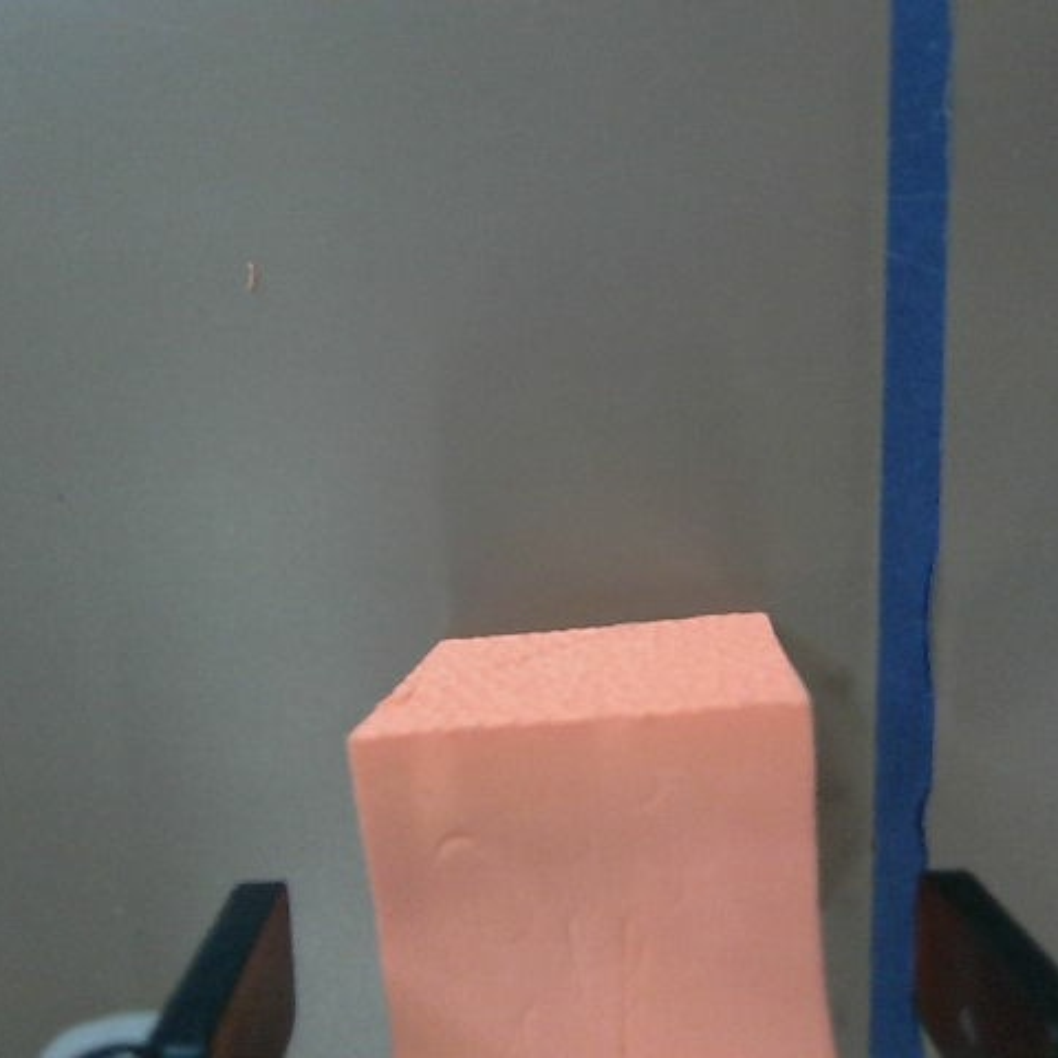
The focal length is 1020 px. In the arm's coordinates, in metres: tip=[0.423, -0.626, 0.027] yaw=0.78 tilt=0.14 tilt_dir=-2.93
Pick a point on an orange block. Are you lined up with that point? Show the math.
Orange block: at (587, 799)
Where the gripper would land: (596, 901)
Error right in the picture ≈ 0.001 m
Error up in the picture ≈ 0.027 m
Picture right, in the arm's axes = (cos(yaw), sin(yaw)) = (cos(0.78), sin(0.78)) = (0.711, 0.703)
Picture up, in the arm's axes = (-sin(yaw), cos(yaw)) = (-0.703, 0.711)
Move = error right × picture right + error up × picture up = 0.001 × (0.711, 0.703) + 0.027 × (-0.703, 0.711) = (-0.018, 0.020) m
Goal = tip + move = (0.423, -0.626) + (-0.018, 0.020) = (0.405, -0.606) m
Length of the move = √((-0.018)² + 0.020²) = 0.027 m
Lined up (within 0.02 m)? 0.027 ≥ 0.02, so no
